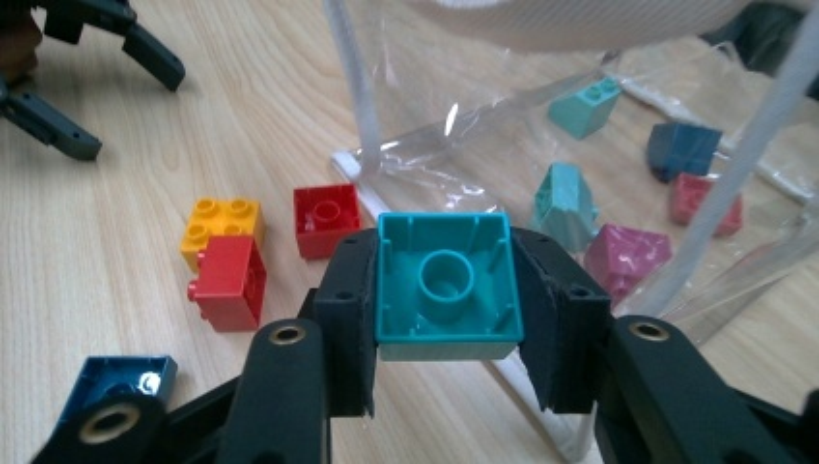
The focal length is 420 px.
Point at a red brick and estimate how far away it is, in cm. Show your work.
Position in the image: (321, 221)
Edge pixels: (297, 224), (360, 219)
Size in the image = sqrt((360 - 297)^2 + (224 - 219)^2) = 63 px
True size ≈ 3.1 cm
Depth = focal length * true size / size in the image = 420 * 3.1 / 63 = 20.7 cm
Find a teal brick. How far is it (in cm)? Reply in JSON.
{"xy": [445, 281], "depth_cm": 9.7}
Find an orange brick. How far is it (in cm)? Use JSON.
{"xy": [226, 227], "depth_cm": 19.7}
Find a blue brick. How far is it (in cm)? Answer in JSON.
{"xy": [118, 379], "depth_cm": 16.3}
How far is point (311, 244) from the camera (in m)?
0.204
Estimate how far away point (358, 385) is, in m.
0.072
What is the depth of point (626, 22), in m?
0.098
